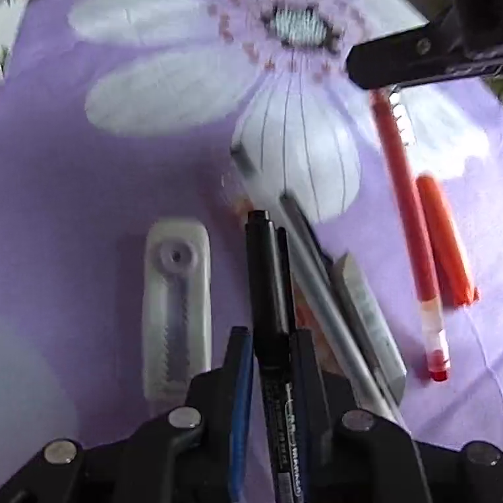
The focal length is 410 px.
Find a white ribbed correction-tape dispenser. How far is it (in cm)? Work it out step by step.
Pixel: (177, 274)
Endpoints: (143, 314), (210, 314)
Size in the image = 210 - 143 = 67 px
Physical size ≈ 2.4 cm
Depth = focal length × physical size / size in the image = 410 × 2.4 / 67 = 14.7 cm
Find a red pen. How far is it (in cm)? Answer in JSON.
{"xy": [407, 200], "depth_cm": 14.6}
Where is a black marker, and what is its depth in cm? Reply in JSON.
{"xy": [265, 247], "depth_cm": 12.1}
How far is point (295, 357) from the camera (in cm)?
10.6
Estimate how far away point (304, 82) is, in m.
0.21
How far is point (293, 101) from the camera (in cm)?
20.1
